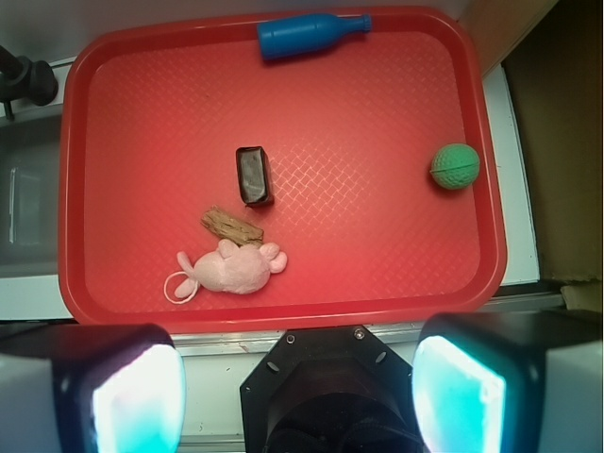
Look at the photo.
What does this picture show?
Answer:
A red tray seen from above holds a blue bottle, a green ball, a small black block, a brown piece that looks like wood and a pink toy mouse, with parts of a gripper at the bottom edge.
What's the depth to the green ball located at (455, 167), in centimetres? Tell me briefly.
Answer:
Estimated at 27.1 centimeters.
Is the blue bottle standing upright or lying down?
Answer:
Lying on its side
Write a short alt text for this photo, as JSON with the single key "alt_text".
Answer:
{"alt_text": "Overhead view of a red tray with a few small toys and objects on it"}
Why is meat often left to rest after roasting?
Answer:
Resting helps the meat keep more of its juices when it is cut.
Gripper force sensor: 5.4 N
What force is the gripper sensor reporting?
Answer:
The gripper force sensor reads 5.4 N.
